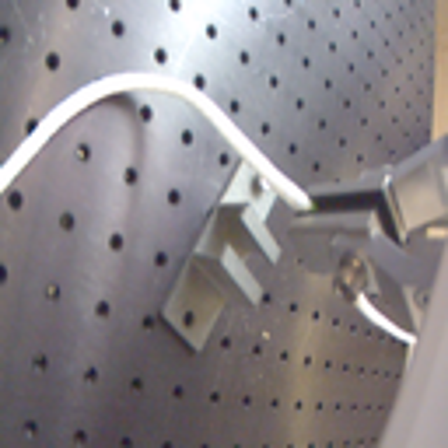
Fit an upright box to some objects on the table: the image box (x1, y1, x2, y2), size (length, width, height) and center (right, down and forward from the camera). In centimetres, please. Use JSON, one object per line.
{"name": "metal bracket", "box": [161, 164, 280, 350], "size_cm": [8.2, 3.1, 2.9], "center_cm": [0.5, 1.2, 19.2]}

